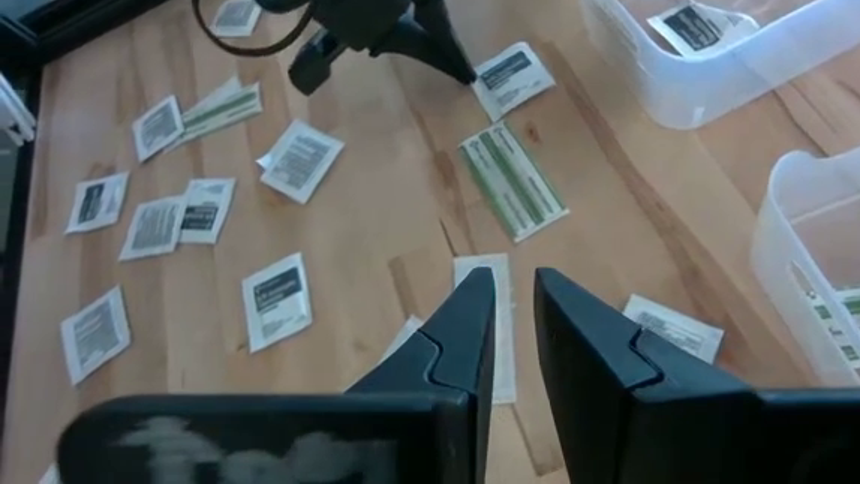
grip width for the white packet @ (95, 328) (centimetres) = 5
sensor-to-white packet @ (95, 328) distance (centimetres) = 37
